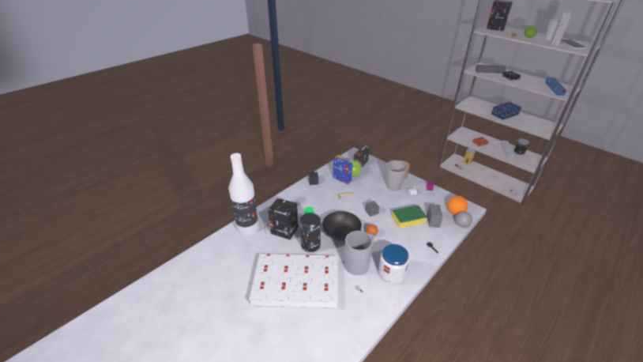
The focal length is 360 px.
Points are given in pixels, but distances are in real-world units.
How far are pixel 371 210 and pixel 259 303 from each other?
514 millimetres

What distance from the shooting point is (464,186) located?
270.3cm

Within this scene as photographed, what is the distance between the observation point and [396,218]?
4.160 feet

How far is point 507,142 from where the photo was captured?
2620 millimetres

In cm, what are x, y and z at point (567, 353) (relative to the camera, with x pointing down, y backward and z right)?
(82.5, -166.9, 117.7)

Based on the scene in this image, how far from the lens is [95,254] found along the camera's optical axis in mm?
2168

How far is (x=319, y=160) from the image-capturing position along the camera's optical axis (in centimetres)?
298.0

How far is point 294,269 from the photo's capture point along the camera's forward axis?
107.7cm

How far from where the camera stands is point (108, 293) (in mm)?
1945

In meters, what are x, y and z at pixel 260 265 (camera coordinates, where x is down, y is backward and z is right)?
(0.259, -1.089, -0.185)

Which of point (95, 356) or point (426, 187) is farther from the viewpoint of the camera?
point (426, 187)

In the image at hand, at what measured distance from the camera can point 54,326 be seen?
70.68 inches

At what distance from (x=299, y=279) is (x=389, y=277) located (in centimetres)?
26.6

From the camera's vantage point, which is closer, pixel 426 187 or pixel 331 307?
pixel 331 307

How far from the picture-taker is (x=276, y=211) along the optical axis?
1159 mm

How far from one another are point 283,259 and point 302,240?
88 mm

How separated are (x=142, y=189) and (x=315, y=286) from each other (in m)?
2.105

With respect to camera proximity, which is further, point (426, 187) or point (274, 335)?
point (426, 187)

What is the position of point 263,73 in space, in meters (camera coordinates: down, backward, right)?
(-0.730, -2.442, -0.390)

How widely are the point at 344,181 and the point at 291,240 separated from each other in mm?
376

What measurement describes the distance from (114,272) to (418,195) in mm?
1757
